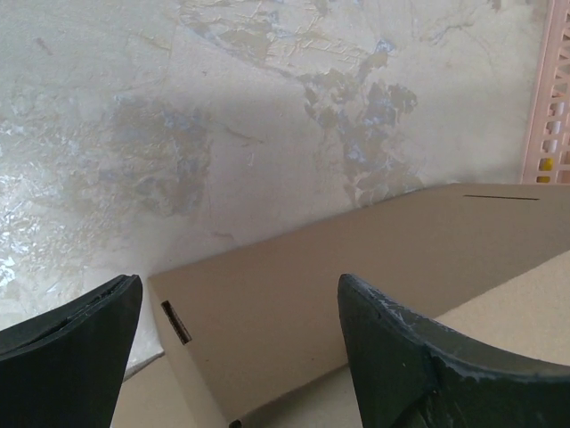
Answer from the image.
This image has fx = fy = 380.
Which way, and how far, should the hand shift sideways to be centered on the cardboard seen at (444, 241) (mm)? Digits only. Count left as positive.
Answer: -122
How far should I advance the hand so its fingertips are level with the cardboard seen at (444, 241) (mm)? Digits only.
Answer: 65
